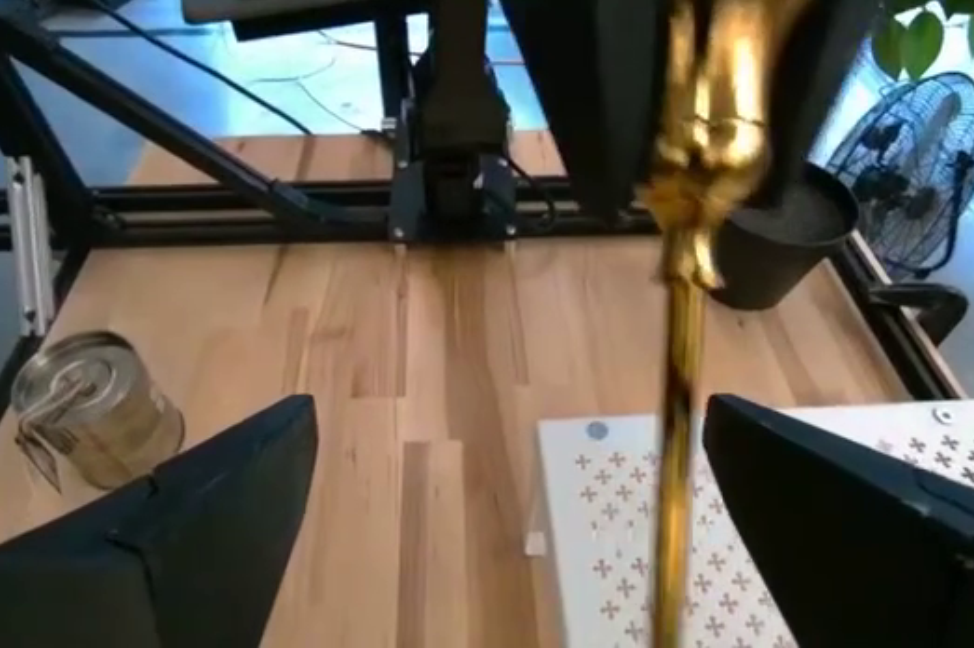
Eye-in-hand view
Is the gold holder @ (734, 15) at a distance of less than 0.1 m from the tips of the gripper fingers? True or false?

true

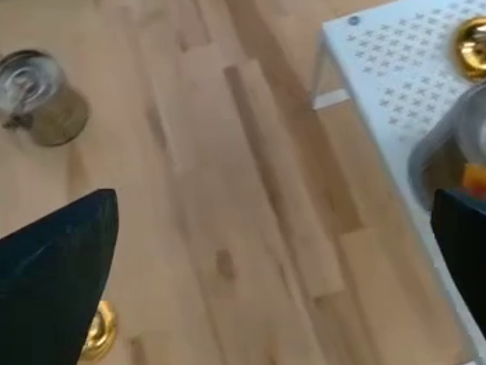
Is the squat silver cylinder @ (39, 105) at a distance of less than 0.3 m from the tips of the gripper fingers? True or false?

false

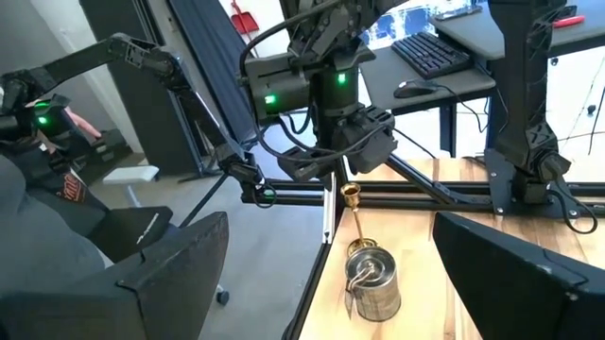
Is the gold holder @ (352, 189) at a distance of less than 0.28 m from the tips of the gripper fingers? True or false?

false

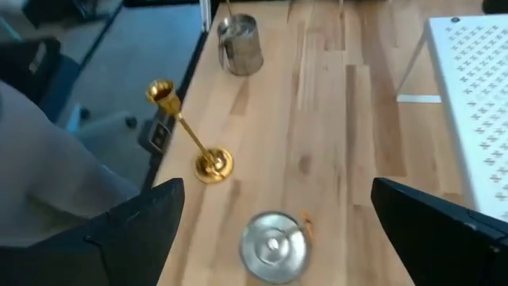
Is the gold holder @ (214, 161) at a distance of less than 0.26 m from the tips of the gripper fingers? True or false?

false

